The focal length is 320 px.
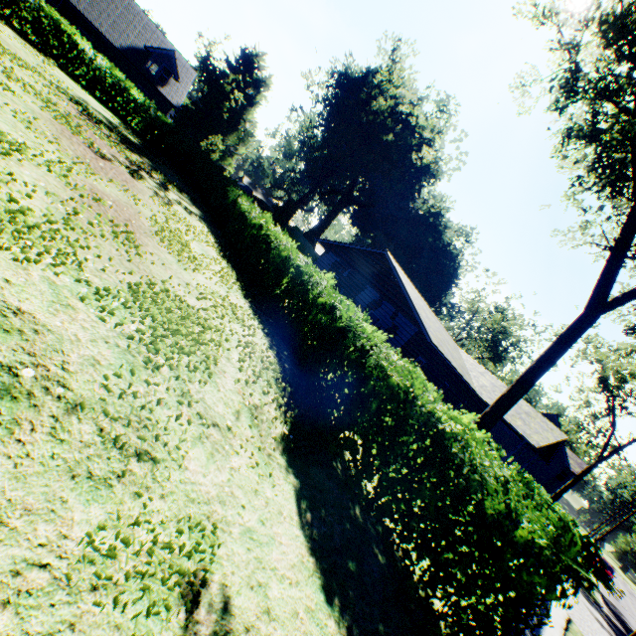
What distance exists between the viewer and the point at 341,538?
242 inches

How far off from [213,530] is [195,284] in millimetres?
5688

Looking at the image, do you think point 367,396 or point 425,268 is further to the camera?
point 425,268

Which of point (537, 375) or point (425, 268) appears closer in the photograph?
point (537, 375)

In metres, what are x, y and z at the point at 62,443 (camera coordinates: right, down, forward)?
(-2.65, 1.30, 3.30)

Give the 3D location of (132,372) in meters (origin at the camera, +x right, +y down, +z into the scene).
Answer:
(-2.41, 0.71, 4.14)

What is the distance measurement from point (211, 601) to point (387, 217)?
52.5 metres

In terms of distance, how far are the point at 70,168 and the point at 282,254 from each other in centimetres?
700

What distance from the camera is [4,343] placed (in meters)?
3.26

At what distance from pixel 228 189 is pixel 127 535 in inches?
766

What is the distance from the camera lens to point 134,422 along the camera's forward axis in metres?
4.00

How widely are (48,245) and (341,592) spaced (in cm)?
697

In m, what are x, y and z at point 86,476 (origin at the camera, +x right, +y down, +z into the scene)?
(-2.45, 1.68, 3.37)

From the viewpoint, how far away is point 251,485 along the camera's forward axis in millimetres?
5215

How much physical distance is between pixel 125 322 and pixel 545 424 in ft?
89.9

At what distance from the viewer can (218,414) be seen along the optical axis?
538 cm

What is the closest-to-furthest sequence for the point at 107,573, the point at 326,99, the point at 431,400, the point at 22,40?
1. the point at 107,573
2. the point at 431,400
3. the point at 22,40
4. the point at 326,99

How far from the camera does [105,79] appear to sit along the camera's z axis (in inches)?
851

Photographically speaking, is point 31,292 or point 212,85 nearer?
point 31,292

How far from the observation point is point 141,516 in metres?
3.65

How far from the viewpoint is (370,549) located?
6578 millimetres

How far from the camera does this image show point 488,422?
12.4 m

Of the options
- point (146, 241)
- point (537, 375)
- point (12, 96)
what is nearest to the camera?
point (146, 241)
